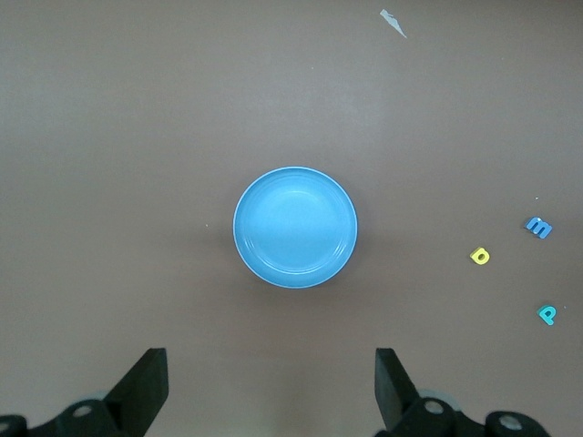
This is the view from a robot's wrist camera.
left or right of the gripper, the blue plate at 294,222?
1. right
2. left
1
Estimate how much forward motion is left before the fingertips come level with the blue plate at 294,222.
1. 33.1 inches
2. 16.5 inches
2
